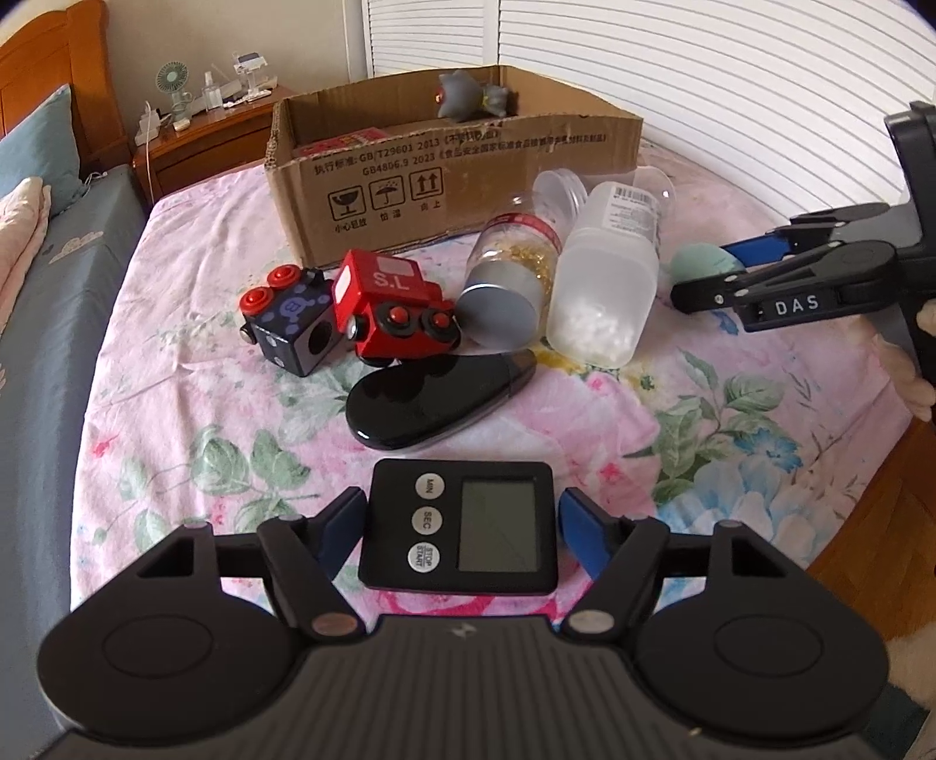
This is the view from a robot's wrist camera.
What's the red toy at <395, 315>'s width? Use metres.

Roughly 0.052 metres.

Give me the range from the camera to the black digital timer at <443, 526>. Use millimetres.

The camera is 132 millimetres from the black digital timer at <443, 526>.

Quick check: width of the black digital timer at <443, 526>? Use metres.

It's about 0.061 metres across.

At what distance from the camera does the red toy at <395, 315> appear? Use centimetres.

Its depth is about 17.3 centimetres.

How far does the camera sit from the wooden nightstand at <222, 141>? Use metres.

Close to 0.837 metres.

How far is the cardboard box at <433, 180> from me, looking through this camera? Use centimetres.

23.5 centimetres or so.

